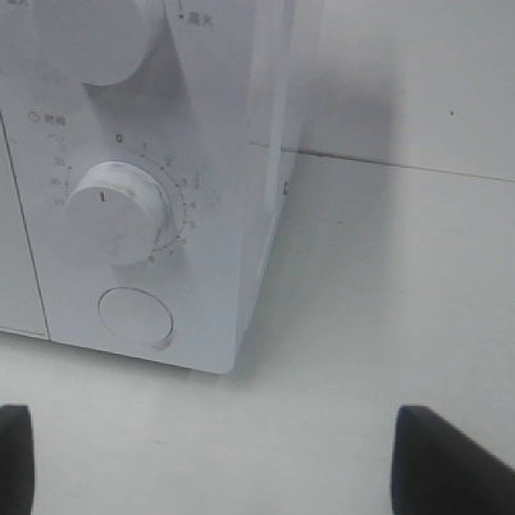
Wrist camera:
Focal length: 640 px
Please identify whether the boxy white microwave oven at (63, 172) or the power knob at (96, 41) is closer to the gripper's fingertips. Answer: the power knob
Assuming the round white door button at (136, 317) stays put, should the boxy white microwave oven at (63, 172) be carried down or up in the picture to reach it? Answer: down
Compared with the power knob at (96, 41), is the round white door button at (136, 317) farther from the camera or closer to it? Answer: farther
The round white door button at (136, 317): move left or right to align with the gripper? Answer: right
